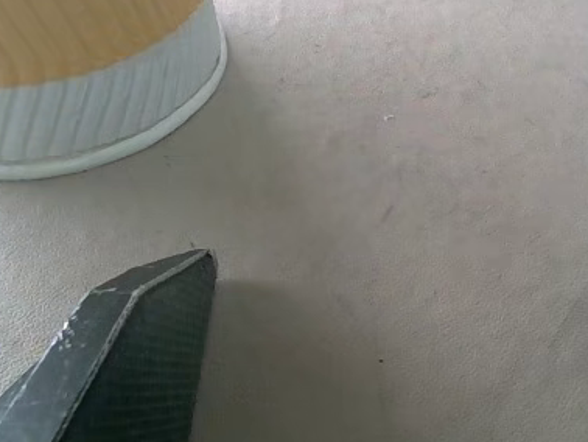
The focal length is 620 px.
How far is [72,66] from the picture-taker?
0.113 m

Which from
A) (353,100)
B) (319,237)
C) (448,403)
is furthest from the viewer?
(353,100)

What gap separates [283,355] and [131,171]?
0.050 meters

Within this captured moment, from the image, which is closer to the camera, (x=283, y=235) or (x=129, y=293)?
(x=129, y=293)

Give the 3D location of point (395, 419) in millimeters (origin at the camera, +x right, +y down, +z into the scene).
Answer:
(16, 30, 92)

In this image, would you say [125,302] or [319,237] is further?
[319,237]

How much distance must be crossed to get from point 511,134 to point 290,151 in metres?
0.049

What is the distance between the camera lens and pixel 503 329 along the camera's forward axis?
0.101 meters

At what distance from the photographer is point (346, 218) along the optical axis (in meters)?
0.117

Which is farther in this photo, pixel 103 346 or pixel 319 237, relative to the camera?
pixel 319 237

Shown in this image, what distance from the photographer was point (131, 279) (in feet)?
0.271

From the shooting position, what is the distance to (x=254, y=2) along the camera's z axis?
0.535 feet

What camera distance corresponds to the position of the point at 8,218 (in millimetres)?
117

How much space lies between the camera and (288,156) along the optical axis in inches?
5.01

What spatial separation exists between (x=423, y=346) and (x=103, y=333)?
52 millimetres

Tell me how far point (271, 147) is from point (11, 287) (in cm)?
5.4

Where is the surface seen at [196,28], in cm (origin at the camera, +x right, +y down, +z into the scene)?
(-2.0, -4.0, 13.0)

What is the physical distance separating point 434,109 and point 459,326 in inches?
2.17

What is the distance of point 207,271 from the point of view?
0.101m

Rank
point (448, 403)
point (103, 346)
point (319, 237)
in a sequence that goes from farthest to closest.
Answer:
point (319, 237) > point (448, 403) > point (103, 346)

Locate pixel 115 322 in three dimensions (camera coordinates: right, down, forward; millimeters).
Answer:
(-20, 11, 71)

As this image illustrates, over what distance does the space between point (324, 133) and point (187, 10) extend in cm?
3.6

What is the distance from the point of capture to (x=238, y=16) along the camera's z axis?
6.26 inches
